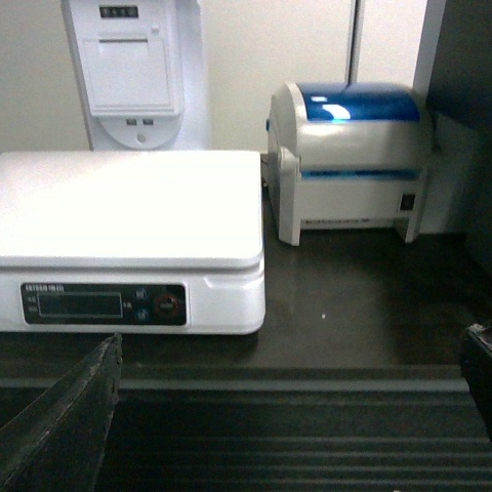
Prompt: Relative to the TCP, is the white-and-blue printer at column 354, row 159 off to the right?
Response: yes

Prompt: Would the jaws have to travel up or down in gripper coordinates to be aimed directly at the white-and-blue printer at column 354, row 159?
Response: down

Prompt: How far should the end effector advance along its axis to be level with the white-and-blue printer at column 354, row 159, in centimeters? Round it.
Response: 37

